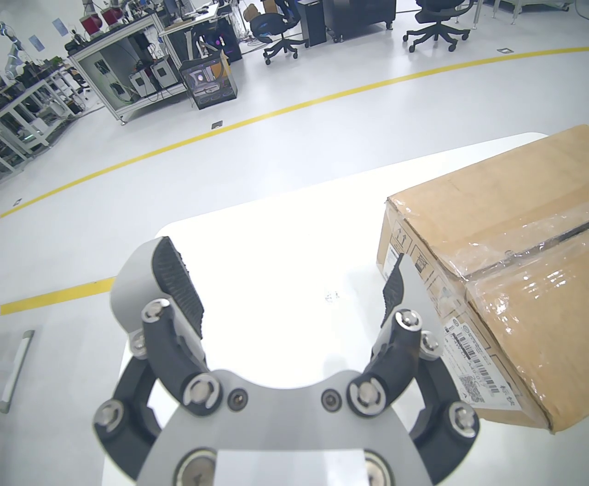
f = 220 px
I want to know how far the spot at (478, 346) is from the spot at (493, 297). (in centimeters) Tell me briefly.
Around 4.8cm, point to point.
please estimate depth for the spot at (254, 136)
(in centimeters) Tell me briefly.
186.2cm from the camera.
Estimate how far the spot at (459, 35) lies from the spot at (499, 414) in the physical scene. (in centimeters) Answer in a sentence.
They're about 366.8cm apart.
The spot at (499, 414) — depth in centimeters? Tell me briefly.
Around 18.2cm.
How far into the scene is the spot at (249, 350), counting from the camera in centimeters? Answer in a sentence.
The depth is 35.8cm.
